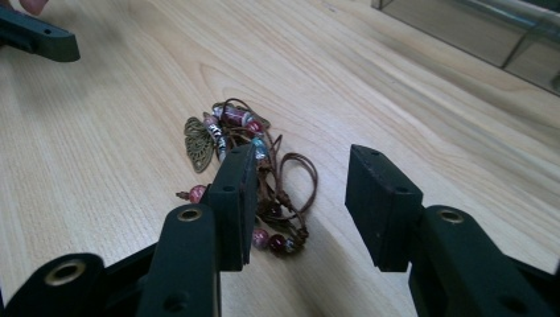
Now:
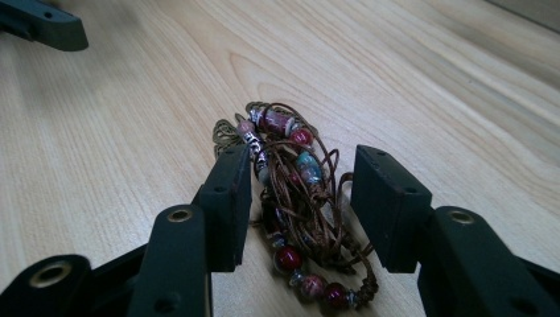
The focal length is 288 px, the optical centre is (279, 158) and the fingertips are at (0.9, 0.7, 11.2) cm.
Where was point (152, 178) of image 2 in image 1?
[132, 166]
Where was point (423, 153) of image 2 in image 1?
[353, 138]
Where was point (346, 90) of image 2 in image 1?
[295, 91]
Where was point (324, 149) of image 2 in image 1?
[270, 135]
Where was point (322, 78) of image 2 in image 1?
[276, 82]
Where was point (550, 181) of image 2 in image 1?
[446, 154]
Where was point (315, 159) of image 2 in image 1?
[263, 142]
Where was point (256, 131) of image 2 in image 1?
[219, 124]
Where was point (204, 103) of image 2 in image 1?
[177, 105]
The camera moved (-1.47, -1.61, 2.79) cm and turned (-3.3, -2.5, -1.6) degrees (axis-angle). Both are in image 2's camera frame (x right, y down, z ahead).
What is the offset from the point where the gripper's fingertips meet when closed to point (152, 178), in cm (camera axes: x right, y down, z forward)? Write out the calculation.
Same point in image 1: (132, 166)
Lens distortion: small
Without the rotation = (132, 166) rotated by (3.3, 2.5, 1.6) degrees = (148, 146)
Parallax in y = 146 - 178 = -32 px
Pixels from centre = 146 - 158 = -12 px
Depth = (focal length × move down - pixels from centre × move ahead) / parallax = (288 × (-1.61) - (-12) × 2.79) / (-32) = (-463.68 - (-33.48)) / (-32) = -430.2 / (-32) = 13.4 cm
Right of the camera = (x - centre x) × depth / focal length = (152 - 279) × 13.4 / 288 = -5.9 cm
Down from the camera = (y - centre y) × depth / focal length = (178 - 158) × 13.4 / 288 = 0.9 cm
From the fingertips = (right, down, depth) - fingertips = (-5.9, 0.9, 13.4) - (0.9, 0.7, 11.2) = (-6.8, 0.2, 2.2) cm
Would closing now pinch that exact spot? no
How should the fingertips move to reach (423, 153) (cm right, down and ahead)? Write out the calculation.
Same point in image 1: (353, 138)
Lens distortion: small
Without the rotation = (353, 138) rotated by (3.3, 2.5, 1.6) degrees = (368, 123)
Parallax in x = 368 - 423 = -55 px
Pixels from centre = 368 - 279 = 89 px
Depth = (focal length × move right - pixels from centre × move ahead) / parallax = (288 × (-1.47) - 89 × 2.79) / (-55) = (-423.36 - 248.31) / (-55) = -671.67 / (-55) = 12.2 cm
Right of the camera = (x - centre x) × depth / focal length = (423 - 279) × 12.2 / 288 = 6.1 cm
Down from the camera = (y - centre y) × depth / focal length = (153 - 158) × 12.2 / 288 = -0.2 cm
From the fingertips = (right, down, depth) - fingertips = (6.1, -0.2, 12.2) - (0.9, 0.7, 11.2) = (5.2, -0.9, 1.0) cm
Would closing now pinch that exact spot? no
